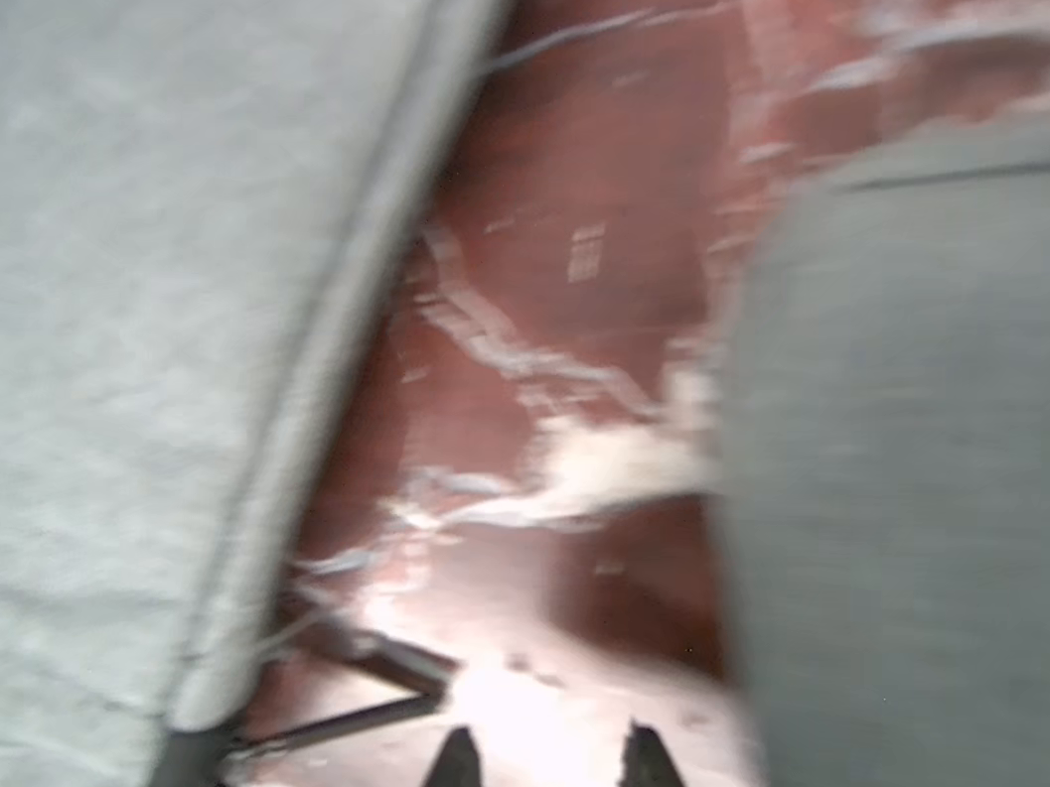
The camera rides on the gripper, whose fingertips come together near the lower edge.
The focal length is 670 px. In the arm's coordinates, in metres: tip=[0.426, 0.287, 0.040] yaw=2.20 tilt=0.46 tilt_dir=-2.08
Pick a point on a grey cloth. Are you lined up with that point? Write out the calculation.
Grey cloth: pixel (44, 65)
Spot straight below the gripper: (581, 685)
Offset right in the image ≈ -0.065 m
Offset up in the image ≈ 0.089 m
Image right, in the arm's axes = (cos(yaw), sin(yaw)) = (cos(2.20), sin(2.20)) = (-0.589, 0.808)
Image up, in the arm's axes = (-sin(yaw), cos(yaw)) = (-0.808, -0.589)
Move = offset right × image right + offset up × image up = -0.065 × (-0.589, 0.808) + 0.089 × (-0.808, -0.589) = (-0.034, -0.105) m
Target = tip + move = (0.426, 0.287) + (-0.034, -0.105) = (0.392, 0.182) m
Distance to move = √((-0.034)² + (-0.105)²) = 0.110 m
Lined up (within 0.02 m)? 0.110 ≥ 0.02, so no
